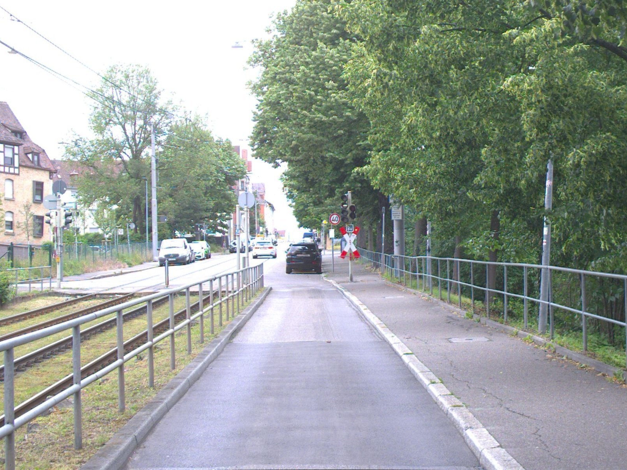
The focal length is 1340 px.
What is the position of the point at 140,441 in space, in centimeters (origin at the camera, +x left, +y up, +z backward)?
(121, -144, -940)

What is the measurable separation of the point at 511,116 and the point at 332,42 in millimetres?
28826

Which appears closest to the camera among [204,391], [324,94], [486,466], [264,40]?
[486,466]

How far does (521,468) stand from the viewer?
8321mm

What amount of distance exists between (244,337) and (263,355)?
9.44 feet

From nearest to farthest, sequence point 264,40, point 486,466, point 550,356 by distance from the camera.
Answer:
point 486,466, point 550,356, point 264,40

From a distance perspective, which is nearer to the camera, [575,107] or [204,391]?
[575,107]

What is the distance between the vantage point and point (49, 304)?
44.2 metres

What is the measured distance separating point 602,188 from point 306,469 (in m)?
4.70

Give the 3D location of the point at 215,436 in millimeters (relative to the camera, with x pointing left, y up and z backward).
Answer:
(745, -1522, -10241)

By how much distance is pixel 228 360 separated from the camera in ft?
56.3

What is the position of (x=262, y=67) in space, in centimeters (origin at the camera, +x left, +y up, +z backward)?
(240, 784, -6317)

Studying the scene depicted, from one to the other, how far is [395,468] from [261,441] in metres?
1.40

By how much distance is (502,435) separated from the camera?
9.71m

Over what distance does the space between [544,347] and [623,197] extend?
4.95 metres

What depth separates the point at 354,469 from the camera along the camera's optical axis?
888 centimetres

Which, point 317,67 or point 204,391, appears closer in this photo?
point 204,391

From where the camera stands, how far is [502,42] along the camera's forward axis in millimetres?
13721

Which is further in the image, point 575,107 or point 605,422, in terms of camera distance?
point 575,107

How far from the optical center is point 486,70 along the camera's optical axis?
14.1 meters

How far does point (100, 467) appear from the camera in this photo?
8.43 meters

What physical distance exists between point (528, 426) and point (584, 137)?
134 inches

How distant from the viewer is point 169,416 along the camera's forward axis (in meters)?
10.9
